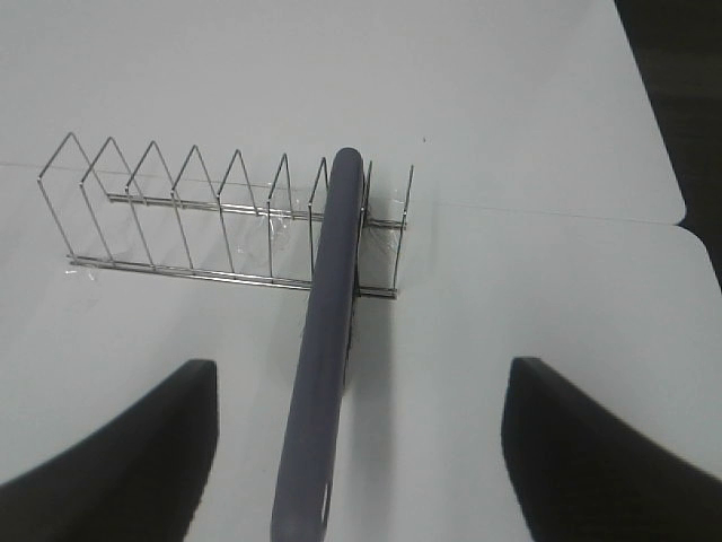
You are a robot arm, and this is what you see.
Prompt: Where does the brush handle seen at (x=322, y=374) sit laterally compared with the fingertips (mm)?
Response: left: 20 mm

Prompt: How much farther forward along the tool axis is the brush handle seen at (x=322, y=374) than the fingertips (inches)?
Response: around 7.5 in

